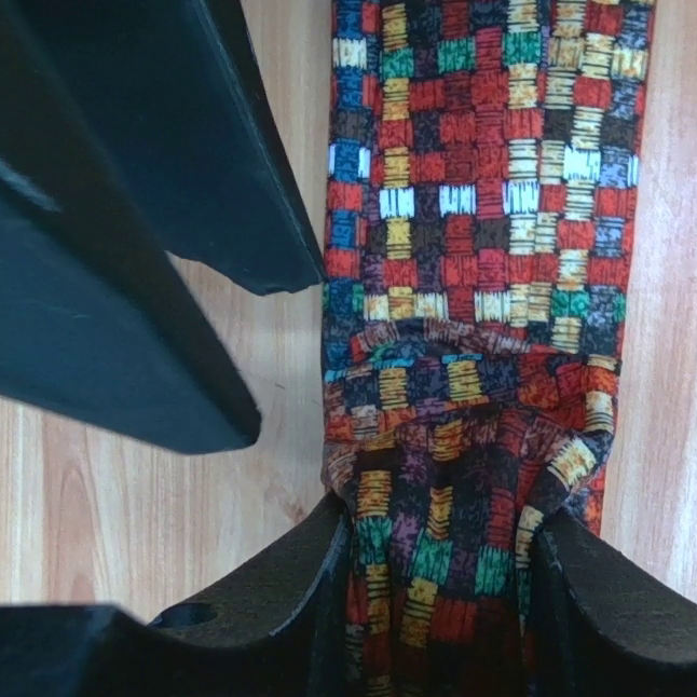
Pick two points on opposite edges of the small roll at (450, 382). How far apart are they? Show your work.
Physical size ≈ 6.3 cm
Opposite edges: (322, 378), (619, 389)
Size in pixels = √((619 - 322)² + (389 - 378)²) = 297 px
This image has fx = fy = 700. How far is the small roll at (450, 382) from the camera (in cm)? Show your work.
Depth = focal length × physical size / size in pixels = 700 × 6.3 / 297 = 14.8 cm
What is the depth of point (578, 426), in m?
0.136
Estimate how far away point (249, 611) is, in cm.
7.5
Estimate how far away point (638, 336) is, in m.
0.152
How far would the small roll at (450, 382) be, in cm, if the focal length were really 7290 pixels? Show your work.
Depth = focal length × physical size / size in pixels = 7290 × 6.3 / 297 = 154.6 cm
